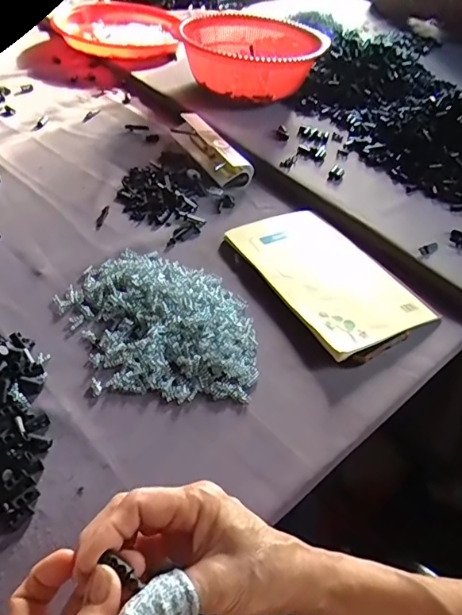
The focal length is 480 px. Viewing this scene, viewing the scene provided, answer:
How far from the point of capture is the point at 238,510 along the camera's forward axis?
0.27 m

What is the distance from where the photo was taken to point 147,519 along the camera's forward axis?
0.26 metres

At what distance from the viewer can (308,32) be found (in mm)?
836

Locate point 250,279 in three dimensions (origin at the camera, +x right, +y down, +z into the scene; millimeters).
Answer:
(21, -29, 514)

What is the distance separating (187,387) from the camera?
1.339 ft

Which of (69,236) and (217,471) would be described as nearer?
(217,471)

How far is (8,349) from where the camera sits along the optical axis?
401mm

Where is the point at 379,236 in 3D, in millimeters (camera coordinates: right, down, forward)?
(176, -85, 577)

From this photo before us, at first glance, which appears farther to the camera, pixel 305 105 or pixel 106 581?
pixel 305 105

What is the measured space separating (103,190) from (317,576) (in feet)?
1.63

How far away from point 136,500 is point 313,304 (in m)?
0.28

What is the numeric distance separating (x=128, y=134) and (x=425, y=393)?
57.7 centimetres

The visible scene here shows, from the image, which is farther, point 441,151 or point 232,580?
point 441,151

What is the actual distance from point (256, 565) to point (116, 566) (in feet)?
0.24

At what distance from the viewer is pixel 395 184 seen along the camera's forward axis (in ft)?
2.22

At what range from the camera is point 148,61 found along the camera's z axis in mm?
910

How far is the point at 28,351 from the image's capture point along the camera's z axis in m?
0.41

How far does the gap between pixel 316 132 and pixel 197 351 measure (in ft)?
1.55

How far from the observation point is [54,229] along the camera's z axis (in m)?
0.55

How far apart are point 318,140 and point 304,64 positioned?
128 mm

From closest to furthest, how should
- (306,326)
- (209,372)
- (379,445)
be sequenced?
(209,372) → (306,326) → (379,445)

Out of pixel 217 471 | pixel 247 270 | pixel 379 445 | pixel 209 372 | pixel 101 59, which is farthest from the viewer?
pixel 101 59

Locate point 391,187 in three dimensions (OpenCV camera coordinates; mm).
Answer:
(223, -166, 672)
